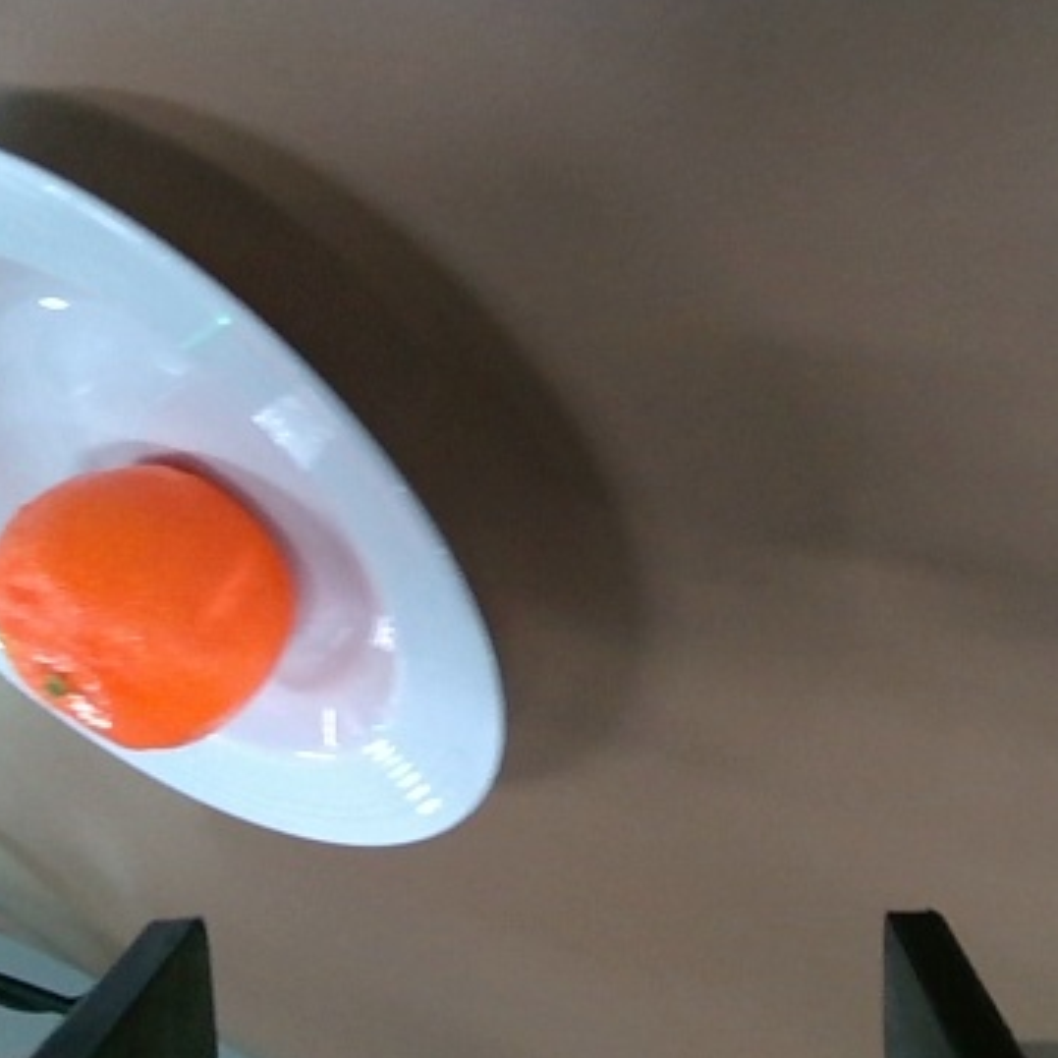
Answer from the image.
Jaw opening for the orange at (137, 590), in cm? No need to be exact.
7
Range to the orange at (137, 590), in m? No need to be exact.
0.26
